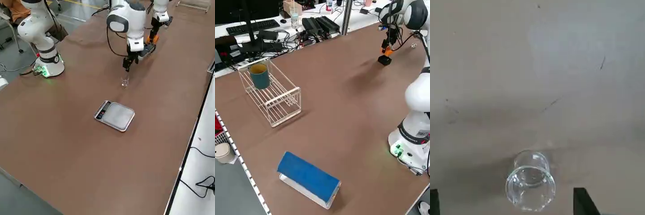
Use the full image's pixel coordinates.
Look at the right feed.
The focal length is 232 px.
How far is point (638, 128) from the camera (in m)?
0.28
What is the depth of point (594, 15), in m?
0.27
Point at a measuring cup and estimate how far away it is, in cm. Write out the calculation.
Location: (531, 180)
Opposite edges: (506, 181), (554, 181)
Size in the image = 554 - 506 = 48 px
Physical size ~ 6.0 cm
Depth = focal length * physical size / size in the image = 232 * 6.0 / 48 = 29.0 cm
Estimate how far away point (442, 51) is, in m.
0.28
